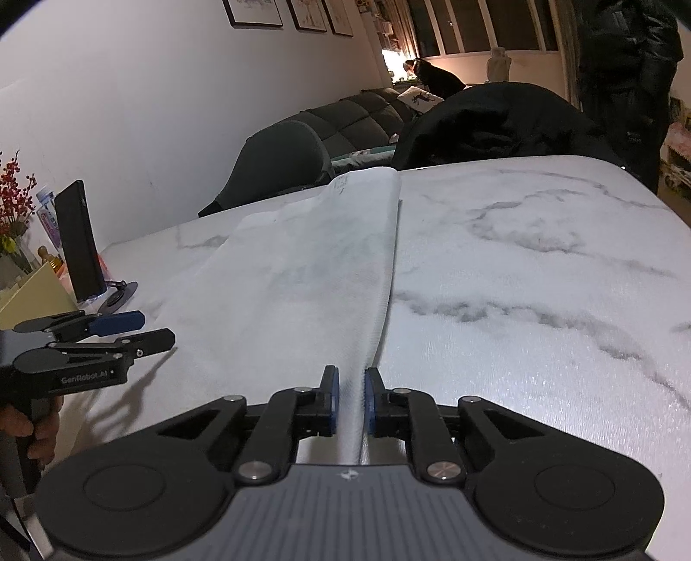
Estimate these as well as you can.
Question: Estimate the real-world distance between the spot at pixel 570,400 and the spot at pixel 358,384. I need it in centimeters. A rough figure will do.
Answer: 11 cm

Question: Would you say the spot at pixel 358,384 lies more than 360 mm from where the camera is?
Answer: no

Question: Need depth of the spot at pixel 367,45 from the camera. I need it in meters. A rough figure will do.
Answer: 2.70 m

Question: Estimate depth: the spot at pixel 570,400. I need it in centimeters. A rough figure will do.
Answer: 13 cm

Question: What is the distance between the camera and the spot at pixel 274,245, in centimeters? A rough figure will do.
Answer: 35 cm

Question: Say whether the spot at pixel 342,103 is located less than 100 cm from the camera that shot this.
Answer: no

